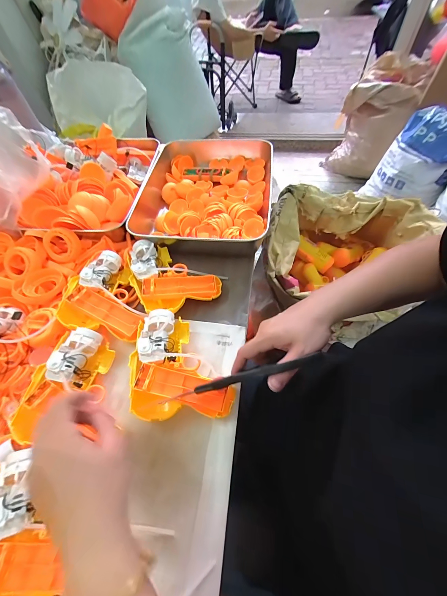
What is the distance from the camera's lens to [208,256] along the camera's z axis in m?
0.457

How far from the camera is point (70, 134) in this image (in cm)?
91.5

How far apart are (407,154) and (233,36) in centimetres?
179.9

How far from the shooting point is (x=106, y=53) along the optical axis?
1.435 meters

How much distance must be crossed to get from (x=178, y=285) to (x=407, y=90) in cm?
180.4

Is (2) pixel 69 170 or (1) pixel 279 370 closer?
(1) pixel 279 370

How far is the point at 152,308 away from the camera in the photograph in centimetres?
39.3

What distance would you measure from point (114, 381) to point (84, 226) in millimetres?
262

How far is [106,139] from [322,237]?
65.6 cm

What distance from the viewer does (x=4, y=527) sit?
235 mm

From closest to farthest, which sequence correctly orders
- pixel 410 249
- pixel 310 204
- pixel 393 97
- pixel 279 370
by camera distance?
1. pixel 279 370
2. pixel 410 249
3. pixel 310 204
4. pixel 393 97

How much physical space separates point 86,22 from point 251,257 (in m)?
2.075

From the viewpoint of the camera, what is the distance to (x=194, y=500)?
0.266 meters

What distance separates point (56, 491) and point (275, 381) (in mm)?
199

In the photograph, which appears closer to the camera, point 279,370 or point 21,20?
point 279,370

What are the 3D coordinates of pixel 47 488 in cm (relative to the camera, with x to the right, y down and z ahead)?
(-12.5, 13.6, 18.3)

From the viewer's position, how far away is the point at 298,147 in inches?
79.17

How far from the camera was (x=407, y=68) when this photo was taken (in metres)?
1.550

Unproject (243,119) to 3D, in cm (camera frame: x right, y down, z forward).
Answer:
(17.2, -153.2, 220.1)

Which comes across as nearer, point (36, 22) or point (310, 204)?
point (310, 204)

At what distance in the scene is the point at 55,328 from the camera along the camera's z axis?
35.6cm

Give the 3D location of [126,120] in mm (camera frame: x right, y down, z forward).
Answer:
(-354, -649, 936)

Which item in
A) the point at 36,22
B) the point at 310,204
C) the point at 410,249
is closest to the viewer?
the point at 410,249
